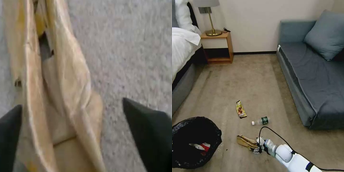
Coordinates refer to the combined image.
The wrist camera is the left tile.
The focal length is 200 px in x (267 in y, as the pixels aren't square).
1. Please estimate how far the surface at (29,13) lies from the tan paper bag at (54,91).
roughly 0.044 metres
2. If I drew a straight line from the surface at (165,94) to the surface at (147,101), how long would it be?
roughly 0.017 metres
3. Tell me the distance from the viewpoint to the tan paper bag at (54,91).
roughly 0.130 metres
